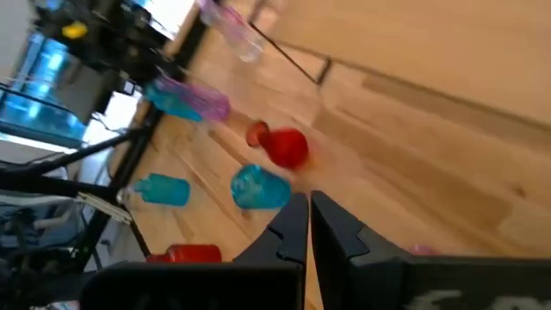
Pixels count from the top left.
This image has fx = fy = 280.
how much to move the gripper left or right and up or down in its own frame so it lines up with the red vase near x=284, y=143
Left: 0.3 inches and down: 3.2 inches
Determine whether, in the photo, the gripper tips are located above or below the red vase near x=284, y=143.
Below
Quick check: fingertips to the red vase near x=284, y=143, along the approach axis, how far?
12.8 inches
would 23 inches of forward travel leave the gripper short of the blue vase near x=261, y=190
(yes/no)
No
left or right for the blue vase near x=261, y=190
Left
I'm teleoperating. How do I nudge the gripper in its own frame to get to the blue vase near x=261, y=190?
Left: 1.6 inches, down: 5.4 inches and forward: 10.7 inches
